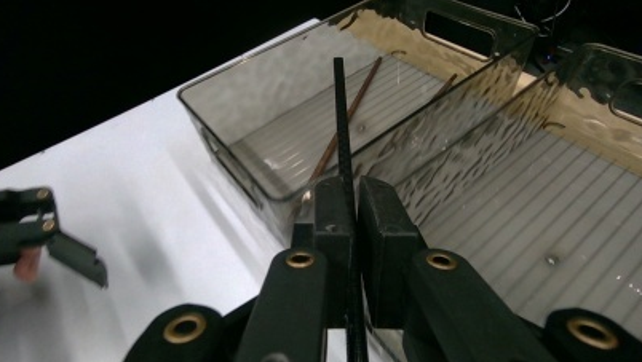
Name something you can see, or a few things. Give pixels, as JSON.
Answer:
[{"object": "thin black chopstick", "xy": [340, 123]}]

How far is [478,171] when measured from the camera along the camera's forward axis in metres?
0.272

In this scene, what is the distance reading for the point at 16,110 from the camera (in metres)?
0.452

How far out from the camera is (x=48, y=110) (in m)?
0.477

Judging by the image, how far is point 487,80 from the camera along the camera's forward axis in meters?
0.268

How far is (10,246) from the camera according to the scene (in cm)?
19.6

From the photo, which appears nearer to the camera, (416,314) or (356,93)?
(416,314)

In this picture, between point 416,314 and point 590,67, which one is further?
point 590,67

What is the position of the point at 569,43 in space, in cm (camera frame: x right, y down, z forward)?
(99.8, -55.3, 139.7)

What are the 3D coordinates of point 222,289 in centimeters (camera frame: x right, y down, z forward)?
(-7.1, 7.8, 24.8)

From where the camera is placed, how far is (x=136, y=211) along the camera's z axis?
0.996ft

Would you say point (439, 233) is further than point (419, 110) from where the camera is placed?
Yes

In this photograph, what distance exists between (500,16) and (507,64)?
0.057m

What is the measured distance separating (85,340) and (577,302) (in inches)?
12.71

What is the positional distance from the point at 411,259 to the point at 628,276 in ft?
0.771

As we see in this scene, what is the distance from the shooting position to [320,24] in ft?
1.072

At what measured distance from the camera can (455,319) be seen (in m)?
0.053

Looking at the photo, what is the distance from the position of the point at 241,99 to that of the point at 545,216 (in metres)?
0.266
